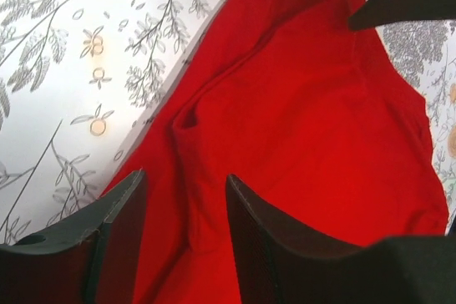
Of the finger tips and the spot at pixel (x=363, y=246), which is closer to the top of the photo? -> the finger tips
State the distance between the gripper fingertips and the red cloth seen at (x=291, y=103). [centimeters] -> 11.5 cm
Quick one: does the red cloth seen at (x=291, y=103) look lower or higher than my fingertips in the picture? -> higher
